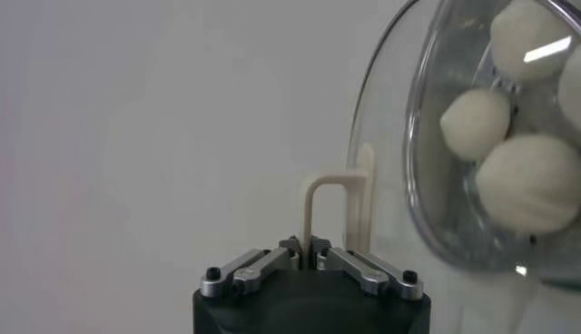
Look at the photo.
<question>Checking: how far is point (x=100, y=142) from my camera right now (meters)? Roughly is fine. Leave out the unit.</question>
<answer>0.56</answer>
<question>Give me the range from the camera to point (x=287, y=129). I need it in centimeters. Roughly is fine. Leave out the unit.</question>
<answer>56</answer>
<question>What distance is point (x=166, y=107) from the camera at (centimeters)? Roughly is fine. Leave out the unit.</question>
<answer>57</answer>
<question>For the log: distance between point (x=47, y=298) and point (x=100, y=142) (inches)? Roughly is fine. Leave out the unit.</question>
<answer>12</answer>
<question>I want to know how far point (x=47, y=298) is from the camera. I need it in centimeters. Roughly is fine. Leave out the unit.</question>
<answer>55</answer>
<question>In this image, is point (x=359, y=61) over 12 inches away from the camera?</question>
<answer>Yep.</answer>
